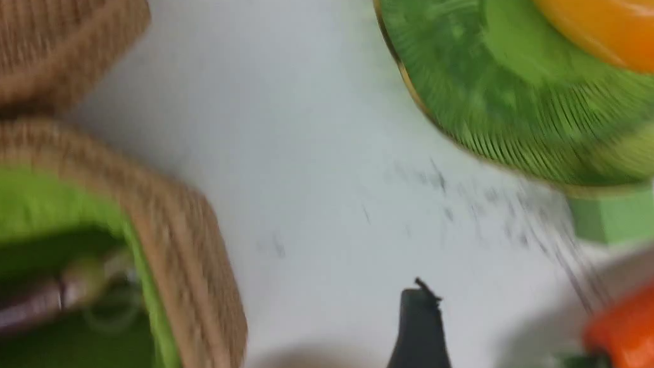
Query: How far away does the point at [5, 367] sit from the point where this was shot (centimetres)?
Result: 29.0 centimetres.
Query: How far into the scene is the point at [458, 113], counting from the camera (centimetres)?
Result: 33.6 centimetres.
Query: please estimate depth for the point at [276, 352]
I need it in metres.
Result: 0.333 metres.
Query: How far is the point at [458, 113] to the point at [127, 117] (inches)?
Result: 7.6 inches.
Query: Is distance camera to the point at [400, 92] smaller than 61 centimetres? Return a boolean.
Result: True
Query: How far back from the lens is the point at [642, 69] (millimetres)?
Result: 326 millimetres.
